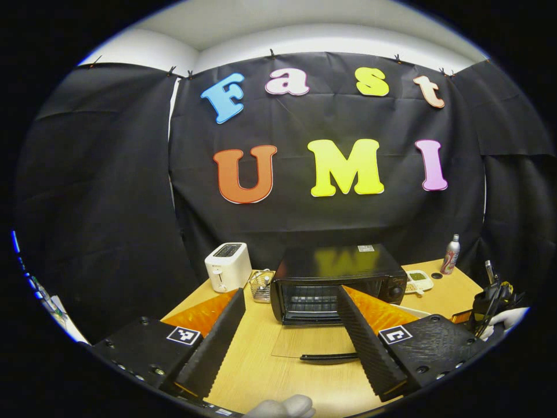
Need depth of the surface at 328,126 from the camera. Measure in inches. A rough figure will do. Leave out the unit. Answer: 29
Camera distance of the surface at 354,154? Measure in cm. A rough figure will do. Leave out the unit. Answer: 73
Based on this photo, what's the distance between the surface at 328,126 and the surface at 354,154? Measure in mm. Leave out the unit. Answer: 181
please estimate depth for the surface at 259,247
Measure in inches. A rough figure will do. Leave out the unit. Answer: 32
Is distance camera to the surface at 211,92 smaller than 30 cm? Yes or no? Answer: no
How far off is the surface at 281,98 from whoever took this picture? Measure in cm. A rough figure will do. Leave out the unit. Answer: 73
